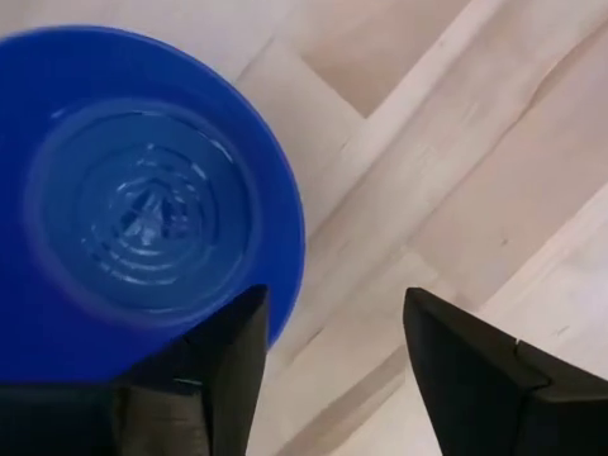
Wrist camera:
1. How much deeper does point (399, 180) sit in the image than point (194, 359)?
10.2 cm
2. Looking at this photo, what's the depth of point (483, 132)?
16.5 cm
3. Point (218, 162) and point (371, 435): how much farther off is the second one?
3.4 cm
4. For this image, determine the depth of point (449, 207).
17.1 cm
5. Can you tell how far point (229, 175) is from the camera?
16.1 cm
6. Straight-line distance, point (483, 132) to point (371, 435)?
14.5 cm
